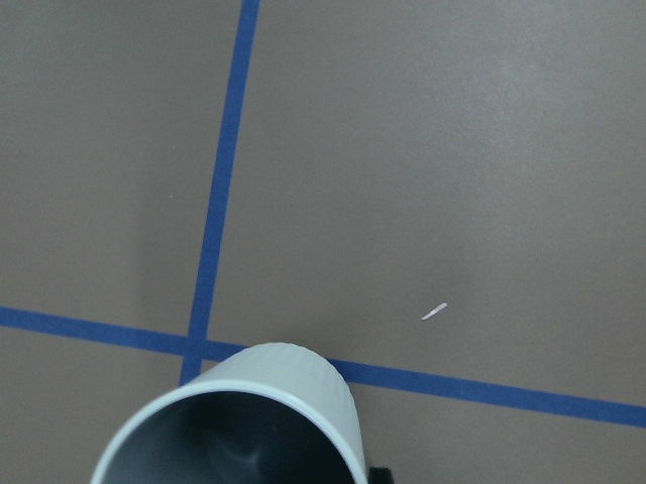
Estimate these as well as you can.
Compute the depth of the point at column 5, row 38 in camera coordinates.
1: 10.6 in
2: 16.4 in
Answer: 1
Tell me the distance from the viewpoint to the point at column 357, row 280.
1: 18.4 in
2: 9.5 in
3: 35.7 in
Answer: 2
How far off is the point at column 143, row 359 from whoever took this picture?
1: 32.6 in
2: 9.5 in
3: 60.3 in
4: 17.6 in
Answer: 2
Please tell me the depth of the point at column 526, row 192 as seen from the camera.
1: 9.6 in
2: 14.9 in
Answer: 1
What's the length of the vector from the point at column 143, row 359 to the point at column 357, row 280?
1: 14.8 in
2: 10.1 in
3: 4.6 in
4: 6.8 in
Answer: 3
